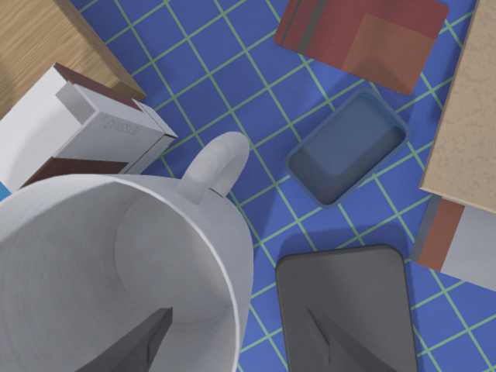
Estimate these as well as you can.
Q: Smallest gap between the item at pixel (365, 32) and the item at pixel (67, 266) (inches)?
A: ~3in
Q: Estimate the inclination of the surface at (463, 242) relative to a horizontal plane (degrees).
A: ~0°
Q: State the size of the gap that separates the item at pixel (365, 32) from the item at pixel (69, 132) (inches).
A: ~3in
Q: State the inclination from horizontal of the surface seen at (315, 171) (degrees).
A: ~0°
